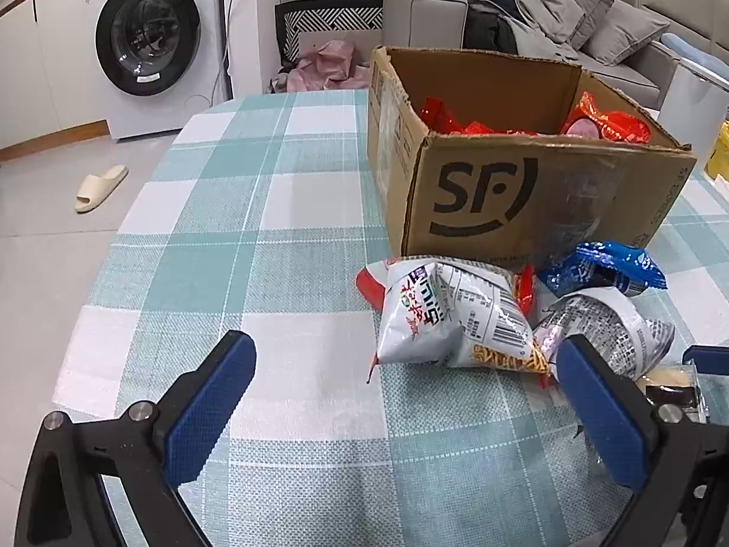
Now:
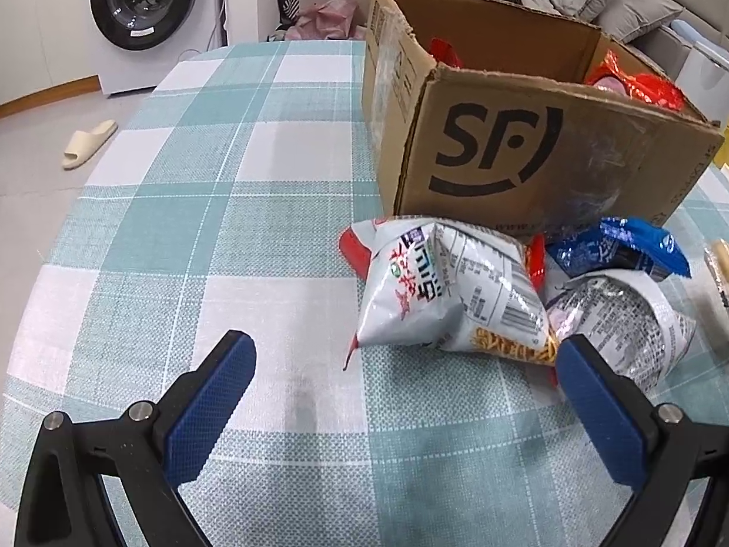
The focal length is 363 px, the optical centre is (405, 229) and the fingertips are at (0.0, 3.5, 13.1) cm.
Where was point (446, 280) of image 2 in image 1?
[447, 307]
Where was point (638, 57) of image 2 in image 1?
[617, 90]
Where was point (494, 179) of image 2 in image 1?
[484, 221]
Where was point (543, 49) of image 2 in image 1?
[528, 91]
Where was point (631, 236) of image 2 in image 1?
[607, 258]
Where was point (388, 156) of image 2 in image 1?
[394, 206]
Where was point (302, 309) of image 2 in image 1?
[328, 339]
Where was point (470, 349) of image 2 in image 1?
[471, 364]
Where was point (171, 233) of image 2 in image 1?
[205, 277]
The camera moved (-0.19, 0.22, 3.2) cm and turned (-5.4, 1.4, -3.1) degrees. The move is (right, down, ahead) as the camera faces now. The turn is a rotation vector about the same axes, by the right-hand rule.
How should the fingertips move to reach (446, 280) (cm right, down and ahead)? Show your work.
Match in image 1: (447, 307)
Lens distortion: small
With the camera's turn undone = (447, 307) rotated by (5.4, -1.4, 3.1) degrees = (434, 274)
Parallax in x = 434 − 446 = -12 px
Pixels from centre = 434 − 405 = 29 px
Depth = (focal length × move right − pixels from centre × move ahead) ÷ parallax = (363 × (-0.19) − 29 × 3.2) ÷ (-12) = (-68.97 − 92.8) ÷ (-12) = -161.77 ÷ (-12) = 13.5 cm
Right of the camera = (x − centre x) × depth ÷ focal length = (446 − 405) × 13.5 ÷ 363 = 1.5 cm
Down from the camera = (y − centre y) × depth ÷ focal length = (280 − 229) × 13.5 ÷ 363 = 1.9 cm
Offset = (right, down, depth) − fingertips = (1.5, 1.9, 13.5) − (0.0, 3.5, 13.1) = (1.5, -1.6, 0.4) cm
Would the fingertips close on that exact spot? maybe
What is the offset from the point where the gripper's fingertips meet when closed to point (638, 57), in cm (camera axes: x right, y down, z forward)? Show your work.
Match in image 1: (617, 90)
Lens distortion: too large to triangulate
Estimated depth ≈ 21.7 cm
Right of the camera ≈ 18.3 cm
Down from the camera ≈ -13.5 cm
Offset = (right, down, depth) − fingertips = (18.3, -13.5, 21.7) − (0.0, 3.5, 13.1) = (18.3, -17.0, 8.6) cm
Would the fingertips close on that exact spot? no
